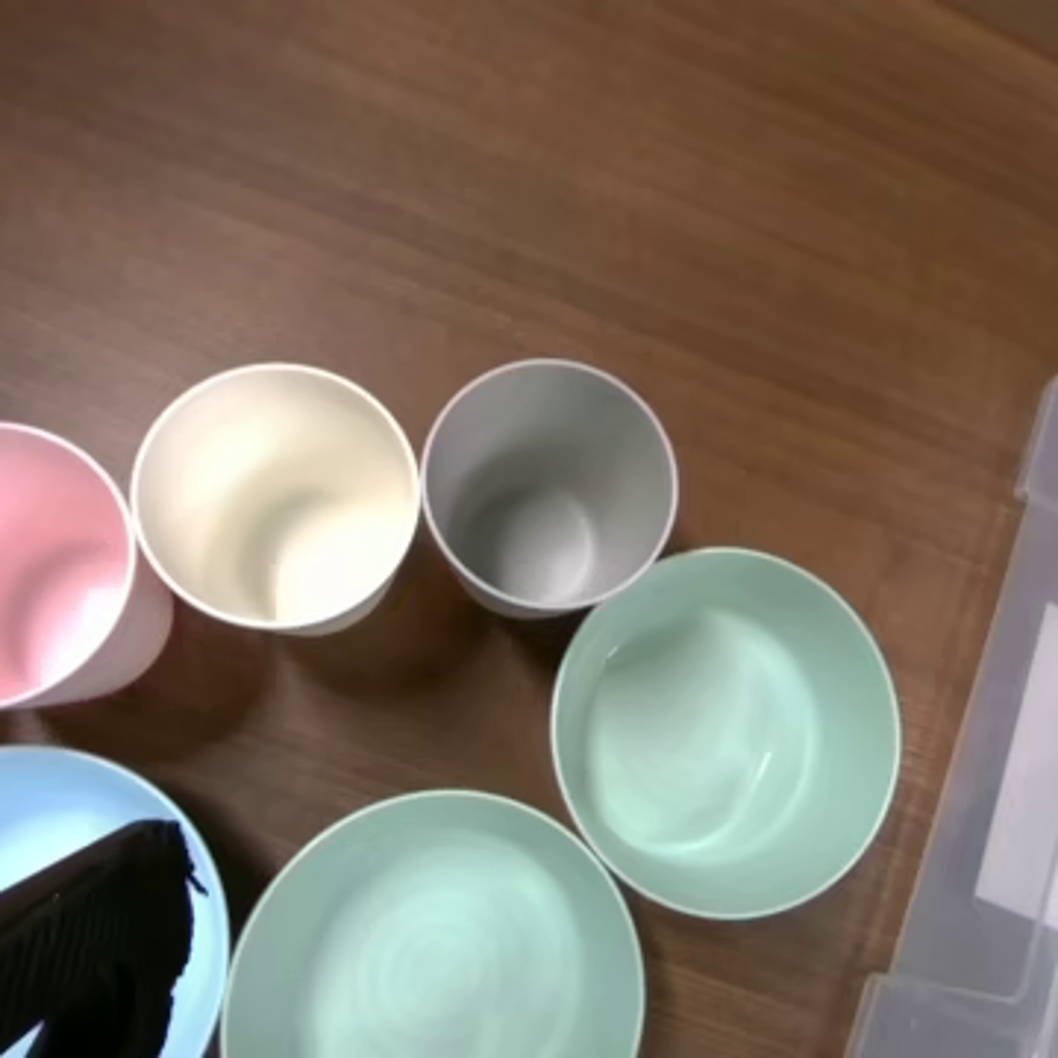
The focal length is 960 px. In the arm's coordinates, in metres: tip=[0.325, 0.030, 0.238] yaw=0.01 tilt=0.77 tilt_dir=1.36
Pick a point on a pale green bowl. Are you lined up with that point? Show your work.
Pale green bowl: pixel (727, 718)
Spot straight below the gripper: (502, 829)
Error right in the image ~ 0.083 m
Error up in the image ~ 0.040 m
Image right, in the arm's axes = (cos(yaw), sin(yaw)) = (cos(0.01), sin(0.01)) = (1.000, 0.010)
Image up, in the arm's axes = (-sin(yaw), cos(yaw)) = (-0.010, 1.000)
Move = error right * image right + error up * image up = 0.083 * (1.000, 0.010) + 0.040 * (-0.010, 1.000) = (0.083, 0.041) m
Target = tip + move = (0.325, 0.030) + (0.083, 0.041) = (0.408, 0.071) m
Distance to move = sqrt(0.083**2 + 0.041**2) = 0.093 m
Lined up (within 0.02 m)? 0.093 >= 0.02, so no
